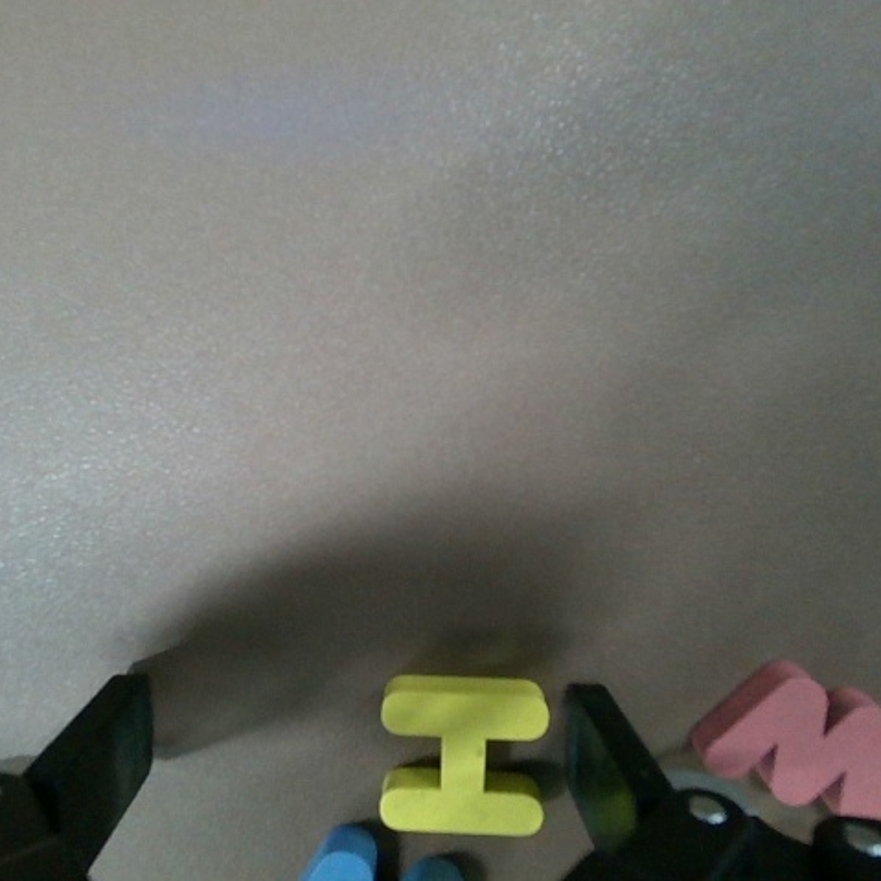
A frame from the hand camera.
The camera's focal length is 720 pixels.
Could you tell me how far to the left or right the yellow letter at pixel [464, 777] is from the fingers? 22 mm to the right
